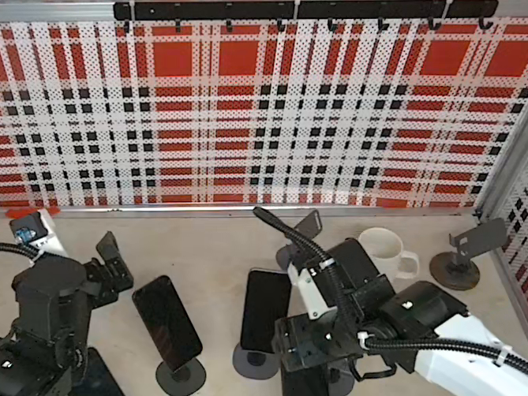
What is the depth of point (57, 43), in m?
0.979
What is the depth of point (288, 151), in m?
1.187
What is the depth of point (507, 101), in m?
1.071
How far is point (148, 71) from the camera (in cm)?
103.1
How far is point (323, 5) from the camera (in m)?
0.905
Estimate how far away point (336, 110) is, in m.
1.110
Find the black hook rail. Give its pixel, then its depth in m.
(432, 10), 0.896 m
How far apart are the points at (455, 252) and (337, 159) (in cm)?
30.5
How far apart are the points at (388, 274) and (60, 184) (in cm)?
69.6
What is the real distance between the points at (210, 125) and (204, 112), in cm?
3.6
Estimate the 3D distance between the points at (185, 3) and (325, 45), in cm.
26.1
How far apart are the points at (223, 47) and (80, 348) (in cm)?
62.4
